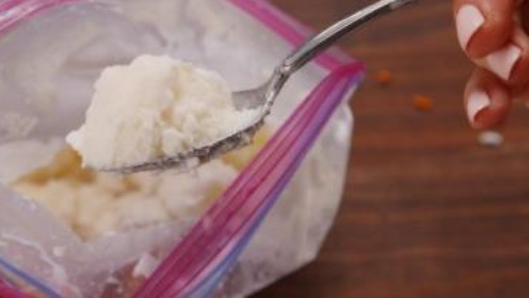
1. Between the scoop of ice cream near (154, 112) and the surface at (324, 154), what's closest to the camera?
The scoop of ice cream near (154, 112).
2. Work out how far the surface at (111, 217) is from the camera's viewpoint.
45.2 centimeters.
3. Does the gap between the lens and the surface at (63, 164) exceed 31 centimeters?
Yes.
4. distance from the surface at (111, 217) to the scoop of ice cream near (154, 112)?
7.7 centimeters.
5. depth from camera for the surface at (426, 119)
48.2 centimeters.
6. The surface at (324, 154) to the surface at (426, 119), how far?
5.3 centimeters.
